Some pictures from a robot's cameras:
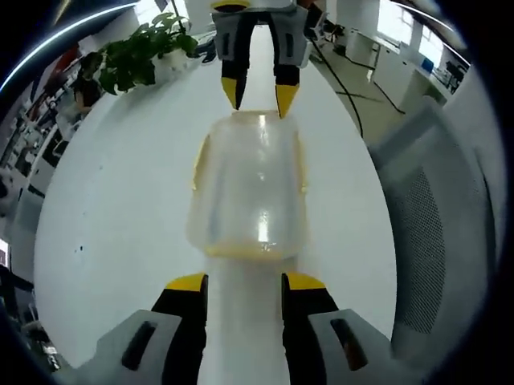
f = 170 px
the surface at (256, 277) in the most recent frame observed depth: 19 cm
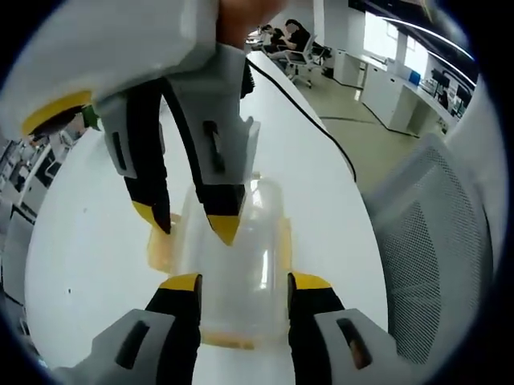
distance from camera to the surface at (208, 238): 23 cm
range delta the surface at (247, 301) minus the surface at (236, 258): -3 cm
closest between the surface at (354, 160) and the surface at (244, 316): the surface at (244, 316)
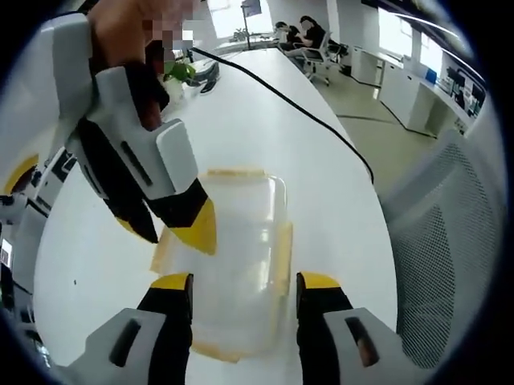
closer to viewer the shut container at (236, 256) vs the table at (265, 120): the shut container
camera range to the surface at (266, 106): 39 cm
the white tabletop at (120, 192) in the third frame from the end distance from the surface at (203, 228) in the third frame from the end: 21 cm
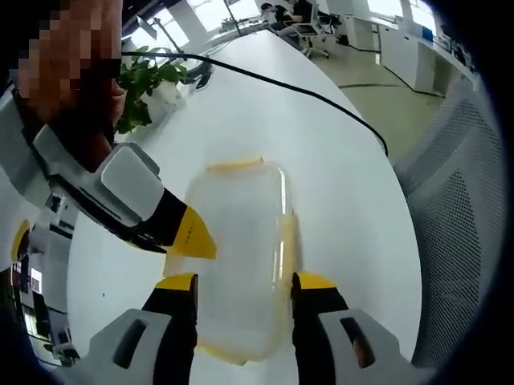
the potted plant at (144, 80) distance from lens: 36 cm
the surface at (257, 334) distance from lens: 14 cm
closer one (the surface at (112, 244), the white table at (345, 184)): the white table at (345, 184)
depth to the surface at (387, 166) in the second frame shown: 134 cm
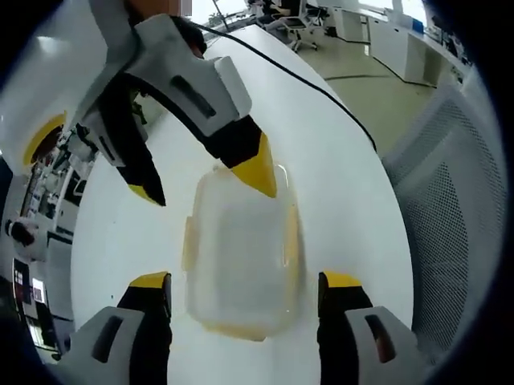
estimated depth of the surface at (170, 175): 33 cm
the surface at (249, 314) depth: 18 cm
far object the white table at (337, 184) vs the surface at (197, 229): the surface at (197, 229)
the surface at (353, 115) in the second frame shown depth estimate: 188 cm
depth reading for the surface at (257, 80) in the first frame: 38 cm
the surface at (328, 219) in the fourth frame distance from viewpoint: 18 cm
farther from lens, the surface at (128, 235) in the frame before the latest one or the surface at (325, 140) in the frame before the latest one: the surface at (325, 140) in the frame before the latest one
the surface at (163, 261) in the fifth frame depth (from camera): 25 cm
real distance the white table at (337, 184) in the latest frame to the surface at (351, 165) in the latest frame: 4 cm
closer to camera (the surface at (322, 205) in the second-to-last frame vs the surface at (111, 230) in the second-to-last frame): the surface at (111, 230) in the second-to-last frame
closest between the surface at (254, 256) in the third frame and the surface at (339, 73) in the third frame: the surface at (254, 256) in the third frame
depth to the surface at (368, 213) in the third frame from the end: 20 cm
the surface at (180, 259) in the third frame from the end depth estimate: 21 cm
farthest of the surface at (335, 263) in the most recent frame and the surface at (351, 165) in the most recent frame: the surface at (351, 165) in the most recent frame
